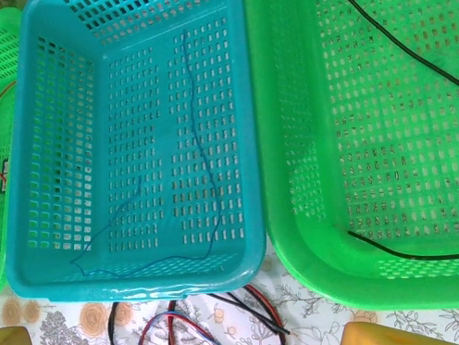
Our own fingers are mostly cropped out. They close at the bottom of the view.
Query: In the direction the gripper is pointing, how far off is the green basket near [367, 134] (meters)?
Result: Roughly 0.241 m.
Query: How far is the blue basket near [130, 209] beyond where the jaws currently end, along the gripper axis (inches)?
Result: Roughly 12.3 in.
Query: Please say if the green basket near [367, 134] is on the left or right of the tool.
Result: Right.
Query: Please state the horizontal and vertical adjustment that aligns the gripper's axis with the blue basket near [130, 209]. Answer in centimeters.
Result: Left by 5.9 cm; down by 11.4 cm.
